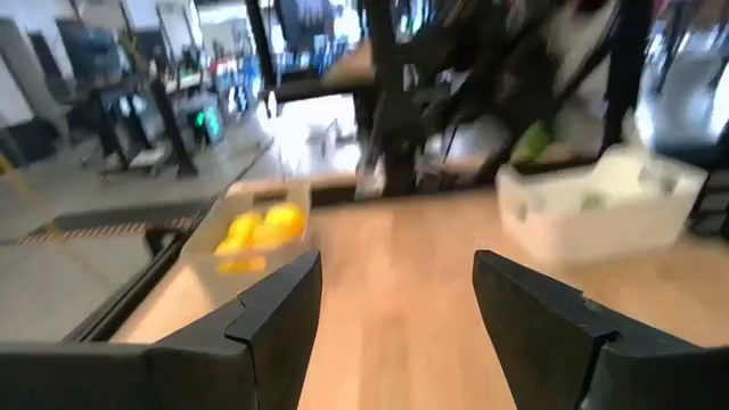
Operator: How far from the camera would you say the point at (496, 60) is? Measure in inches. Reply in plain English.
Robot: In this image, the depth of the point at (496, 60) is roughly 12.7 inches.
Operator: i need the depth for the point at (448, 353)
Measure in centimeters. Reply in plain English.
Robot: The distance between the lens and the point at (448, 353) is 34.8 centimeters.
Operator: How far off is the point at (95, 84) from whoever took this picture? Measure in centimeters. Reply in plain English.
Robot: The range from the camera to the point at (95, 84) is 395.3 centimeters.
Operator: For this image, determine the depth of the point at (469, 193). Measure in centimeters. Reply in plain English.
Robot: In camera coordinates, the point at (469, 193) has a depth of 65.3 centimeters.
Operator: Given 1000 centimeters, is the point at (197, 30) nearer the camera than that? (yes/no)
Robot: Yes.
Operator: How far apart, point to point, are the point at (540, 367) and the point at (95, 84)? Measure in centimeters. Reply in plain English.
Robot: The direct distance between the point at (540, 367) and the point at (95, 84) works out to 508.6 centimeters.
